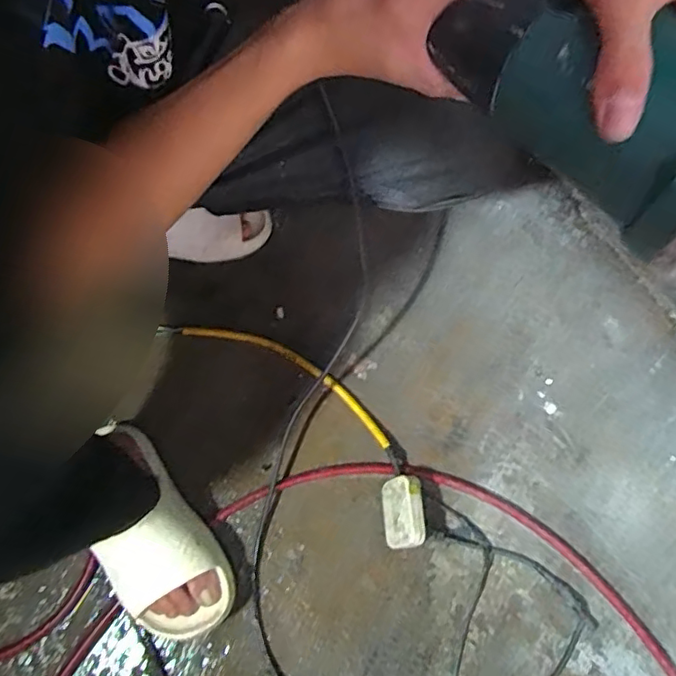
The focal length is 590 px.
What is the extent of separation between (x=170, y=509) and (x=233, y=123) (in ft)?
1.59

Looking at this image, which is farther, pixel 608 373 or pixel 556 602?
pixel 608 373

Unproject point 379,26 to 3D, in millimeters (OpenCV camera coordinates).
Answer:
(22, -167, 316)

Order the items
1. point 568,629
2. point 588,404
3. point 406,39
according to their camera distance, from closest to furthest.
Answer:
point 406,39 → point 568,629 → point 588,404

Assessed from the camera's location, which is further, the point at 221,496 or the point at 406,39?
the point at 221,496

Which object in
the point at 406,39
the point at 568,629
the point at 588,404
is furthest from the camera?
the point at 588,404

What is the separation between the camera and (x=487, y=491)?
0.75 meters

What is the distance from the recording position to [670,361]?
2.660 ft

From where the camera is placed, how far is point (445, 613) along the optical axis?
722 millimetres

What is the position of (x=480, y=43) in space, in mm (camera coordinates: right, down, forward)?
(71, -147, 293)

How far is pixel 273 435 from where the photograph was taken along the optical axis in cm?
77.0

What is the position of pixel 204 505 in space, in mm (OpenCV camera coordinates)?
(-166, 208, 731)

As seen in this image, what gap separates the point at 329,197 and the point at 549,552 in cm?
51.5

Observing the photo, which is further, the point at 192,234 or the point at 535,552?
the point at 192,234

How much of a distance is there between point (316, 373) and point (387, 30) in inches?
20.70

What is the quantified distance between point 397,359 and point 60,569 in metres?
0.50

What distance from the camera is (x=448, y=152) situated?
581mm

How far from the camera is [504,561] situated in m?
0.74

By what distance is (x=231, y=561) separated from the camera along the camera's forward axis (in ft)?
2.36

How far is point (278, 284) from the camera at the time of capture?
0.83 meters

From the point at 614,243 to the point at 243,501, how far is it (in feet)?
2.10

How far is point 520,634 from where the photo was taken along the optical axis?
719 millimetres

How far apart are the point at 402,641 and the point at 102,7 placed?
27.97 inches
